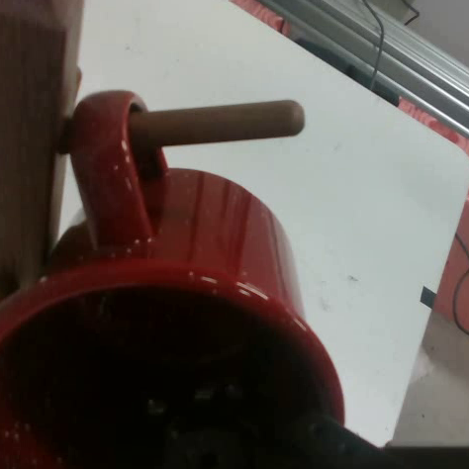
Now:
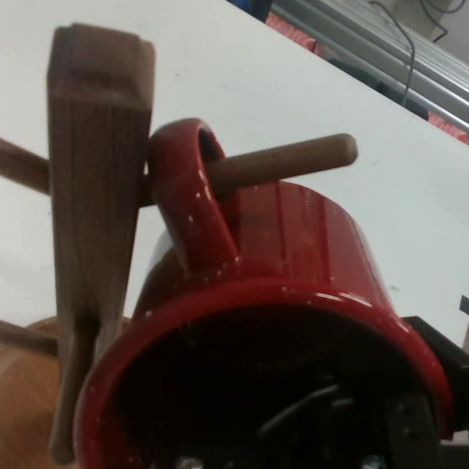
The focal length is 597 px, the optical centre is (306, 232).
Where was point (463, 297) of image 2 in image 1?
[424, 288]
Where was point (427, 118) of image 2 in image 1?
[397, 103]
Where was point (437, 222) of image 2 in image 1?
[401, 210]
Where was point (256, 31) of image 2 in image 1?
[215, 5]
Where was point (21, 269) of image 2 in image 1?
out of view
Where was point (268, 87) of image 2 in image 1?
[226, 65]
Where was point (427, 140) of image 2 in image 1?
[393, 124]
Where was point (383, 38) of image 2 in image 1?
[352, 18]
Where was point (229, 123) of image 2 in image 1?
[181, 101]
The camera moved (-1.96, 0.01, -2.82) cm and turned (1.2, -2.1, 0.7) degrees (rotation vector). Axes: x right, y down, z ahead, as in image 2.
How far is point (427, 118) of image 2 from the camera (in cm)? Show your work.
Match in image 1: (397, 103)
Lens distortion: small
Without the rotation = (397, 103) rotated by (-1.2, 2.1, -0.7) degrees = (418, 114)
Disparity in x = 418 − 427 = -9 px, too small to triangulate
Estimated depth ≈ 100.4 cm
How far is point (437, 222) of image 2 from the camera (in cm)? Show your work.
Match in image 1: (401, 210)
Lens distortion: small
Without the rotation = (401, 210) rotated by (-1.2, 2.1, -0.7) degrees = (423, 221)
Disparity in x = 423 − 437 = -14 px
Pixels from centre = 423 − 306 = 117 px
Depth = (focal length × move right − pixels from centre × move ahead) ÷ disparity = (597 × (-1.96) − 117 × (-2.82)) ÷ (-14) = (-1170.12 − (-329.94)) ÷ (-14) = -840.18 ÷ (-14) = 60.0 cm
